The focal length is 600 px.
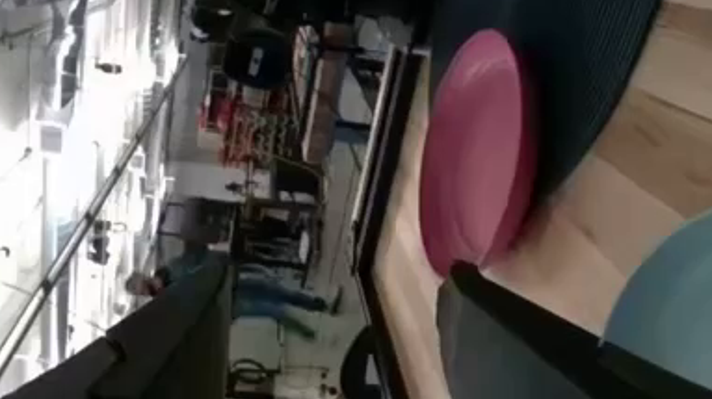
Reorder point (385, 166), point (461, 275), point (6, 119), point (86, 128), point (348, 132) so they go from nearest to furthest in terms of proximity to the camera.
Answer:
point (461, 275) < point (385, 166) < point (348, 132) < point (6, 119) < point (86, 128)

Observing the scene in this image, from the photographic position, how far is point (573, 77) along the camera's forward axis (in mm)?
398

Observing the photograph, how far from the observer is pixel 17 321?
4.530 meters

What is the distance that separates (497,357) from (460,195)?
1.563ft

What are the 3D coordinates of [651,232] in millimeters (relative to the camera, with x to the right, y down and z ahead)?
(143, 16, 311)

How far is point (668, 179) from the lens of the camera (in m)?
0.304

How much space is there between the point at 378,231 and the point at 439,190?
0.918ft

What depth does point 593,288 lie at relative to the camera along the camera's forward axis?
0.353 m

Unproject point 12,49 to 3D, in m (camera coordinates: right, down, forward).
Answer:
(-2.665, -1.169, 4.363)

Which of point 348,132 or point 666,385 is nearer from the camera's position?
point 666,385

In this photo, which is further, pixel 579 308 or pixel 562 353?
pixel 579 308

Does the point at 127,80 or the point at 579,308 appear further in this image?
the point at 127,80

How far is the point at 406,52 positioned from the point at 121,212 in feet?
15.749

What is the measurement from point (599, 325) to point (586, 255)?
0.041m

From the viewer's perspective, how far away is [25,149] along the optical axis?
4619 millimetres

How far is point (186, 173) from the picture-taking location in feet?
16.821

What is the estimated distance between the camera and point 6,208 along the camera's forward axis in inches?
174.00

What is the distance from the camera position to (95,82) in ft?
16.027

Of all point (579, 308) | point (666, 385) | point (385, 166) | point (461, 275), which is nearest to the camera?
point (666, 385)

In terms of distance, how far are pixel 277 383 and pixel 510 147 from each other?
16.082ft

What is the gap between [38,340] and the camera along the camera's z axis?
477.1 cm

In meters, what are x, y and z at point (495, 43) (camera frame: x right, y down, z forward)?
(0.107, -0.122, 0.482)

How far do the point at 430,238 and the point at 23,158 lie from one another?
4.908 m
